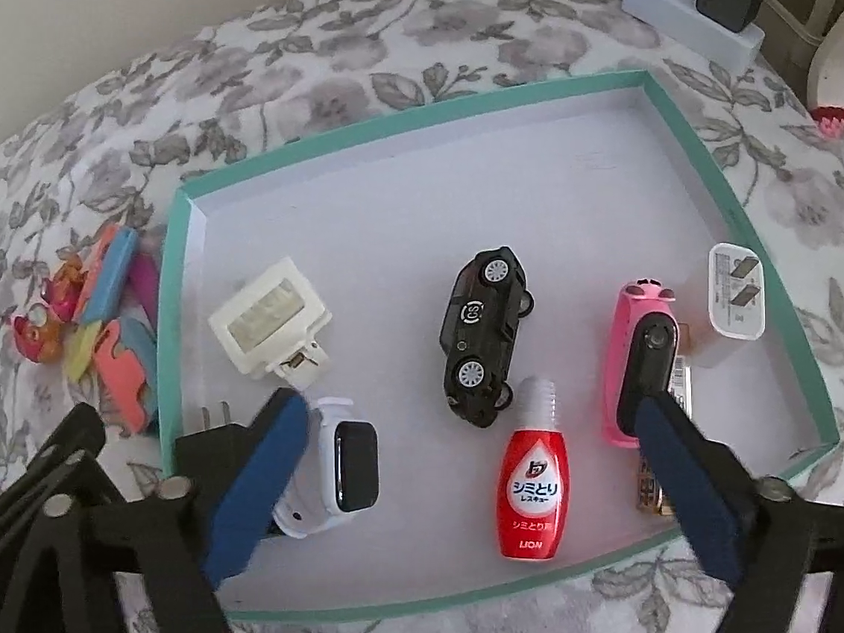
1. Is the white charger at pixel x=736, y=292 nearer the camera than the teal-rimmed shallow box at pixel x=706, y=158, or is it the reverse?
The white charger is nearer.
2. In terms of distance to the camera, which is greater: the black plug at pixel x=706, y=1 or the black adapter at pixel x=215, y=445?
Probably the black plug.
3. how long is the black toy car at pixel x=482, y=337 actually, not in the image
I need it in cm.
Maybe 7.2cm.
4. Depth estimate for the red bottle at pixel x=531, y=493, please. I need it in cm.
I'd say 15.8cm.
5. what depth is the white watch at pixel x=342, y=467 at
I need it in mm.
Roughly 157mm from the viewpoint.
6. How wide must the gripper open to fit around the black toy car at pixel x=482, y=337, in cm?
I'd put it at 3.1cm.
